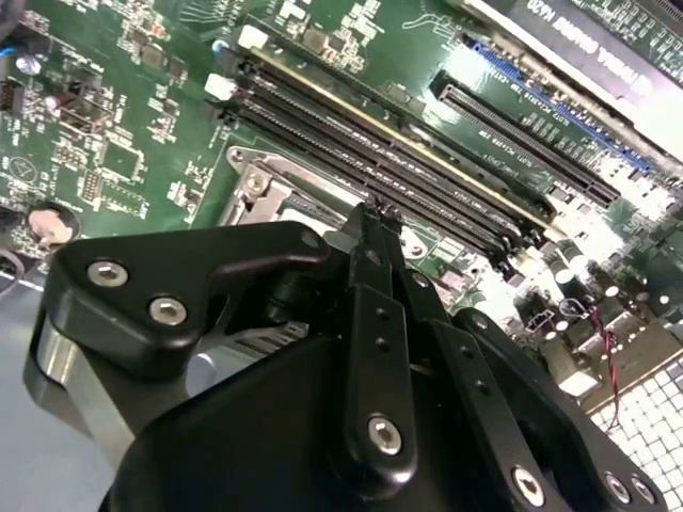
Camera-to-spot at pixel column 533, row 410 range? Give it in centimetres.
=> Maybe 9.6 centimeters.
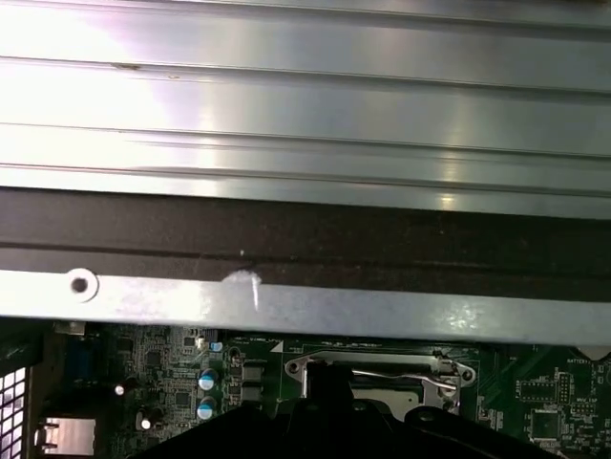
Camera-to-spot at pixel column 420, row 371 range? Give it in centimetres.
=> Maybe 20.0 centimeters.
